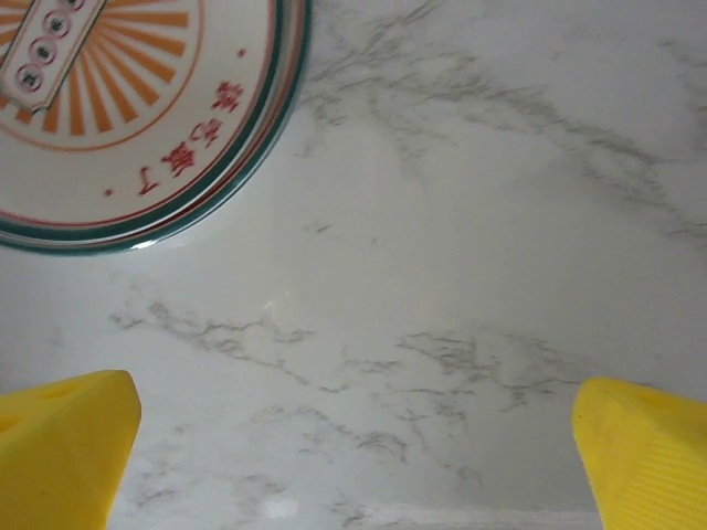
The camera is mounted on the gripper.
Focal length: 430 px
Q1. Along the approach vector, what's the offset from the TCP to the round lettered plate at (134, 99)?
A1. 12 cm

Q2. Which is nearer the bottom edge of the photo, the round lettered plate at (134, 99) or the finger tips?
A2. the finger tips

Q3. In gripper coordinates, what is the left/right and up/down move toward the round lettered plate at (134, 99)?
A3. left: 10 cm, then up: 4 cm

